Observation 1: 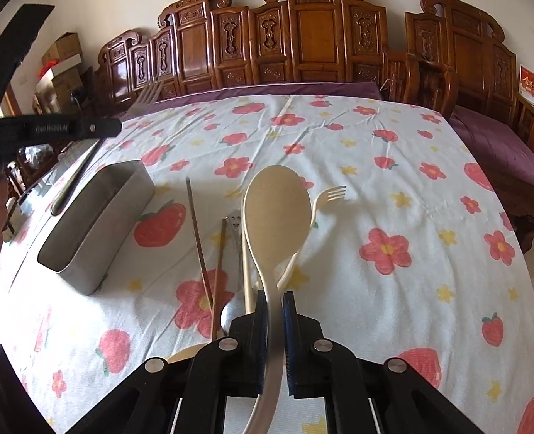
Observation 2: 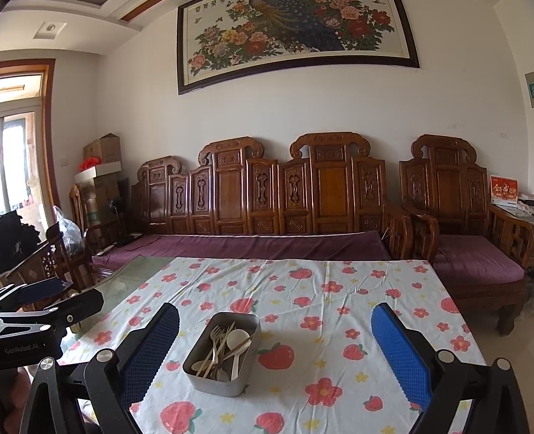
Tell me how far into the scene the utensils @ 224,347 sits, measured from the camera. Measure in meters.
Roughly 0.469 m from the viewpoint.
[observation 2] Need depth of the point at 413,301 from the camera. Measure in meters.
Approximately 0.553 m.
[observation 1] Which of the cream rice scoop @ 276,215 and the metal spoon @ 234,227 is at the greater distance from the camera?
Probably the metal spoon.
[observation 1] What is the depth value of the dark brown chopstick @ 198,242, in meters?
0.257 m or so.
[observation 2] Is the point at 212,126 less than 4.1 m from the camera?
Yes
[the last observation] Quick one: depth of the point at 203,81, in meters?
Its depth is about 1.592 m.
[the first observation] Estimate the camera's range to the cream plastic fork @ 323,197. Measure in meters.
Looks like 0.264 m.
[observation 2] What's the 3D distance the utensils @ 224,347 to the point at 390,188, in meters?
1.405 m
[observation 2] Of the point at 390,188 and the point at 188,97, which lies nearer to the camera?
It looks like the point at 390,188 is nearer.
